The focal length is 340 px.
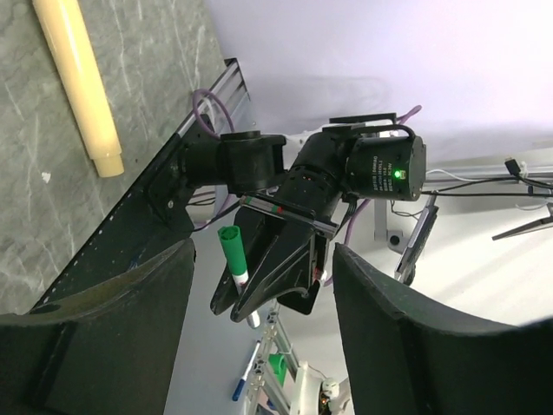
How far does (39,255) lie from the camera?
29.3 centimetres

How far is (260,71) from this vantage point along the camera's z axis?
2.259 ft

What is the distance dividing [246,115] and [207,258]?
326 mm

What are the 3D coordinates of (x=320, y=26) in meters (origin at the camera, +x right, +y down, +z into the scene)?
(0.079, -0.324, 0.606)

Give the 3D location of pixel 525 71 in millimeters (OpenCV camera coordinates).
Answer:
(451, -246, 610)

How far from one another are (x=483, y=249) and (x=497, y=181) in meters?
0.30

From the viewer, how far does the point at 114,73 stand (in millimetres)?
380

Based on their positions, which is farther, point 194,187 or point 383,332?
point 194,187

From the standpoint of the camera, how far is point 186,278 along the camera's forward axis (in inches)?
5.31

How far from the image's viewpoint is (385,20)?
0.58 meters

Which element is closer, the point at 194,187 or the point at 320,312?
the point at 194,187

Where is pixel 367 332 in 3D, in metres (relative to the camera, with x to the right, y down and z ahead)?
(0.025, 0.034, 0.091)

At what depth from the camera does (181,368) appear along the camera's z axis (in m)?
0.48

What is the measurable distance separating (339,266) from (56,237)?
286 mm

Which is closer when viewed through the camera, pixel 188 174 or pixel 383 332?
pixel 383 332

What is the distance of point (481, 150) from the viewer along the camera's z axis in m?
0.74

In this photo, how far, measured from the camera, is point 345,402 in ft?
3.03

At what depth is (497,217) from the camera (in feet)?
2.70

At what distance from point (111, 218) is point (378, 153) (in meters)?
0.29

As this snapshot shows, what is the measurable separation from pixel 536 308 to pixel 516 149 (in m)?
0.59

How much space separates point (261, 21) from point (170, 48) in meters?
0.22

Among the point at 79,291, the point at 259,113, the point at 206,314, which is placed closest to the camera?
the point at 79,291

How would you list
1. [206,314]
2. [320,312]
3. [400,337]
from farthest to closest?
1. [320,312]
2. [206,314]
3. [400,337]
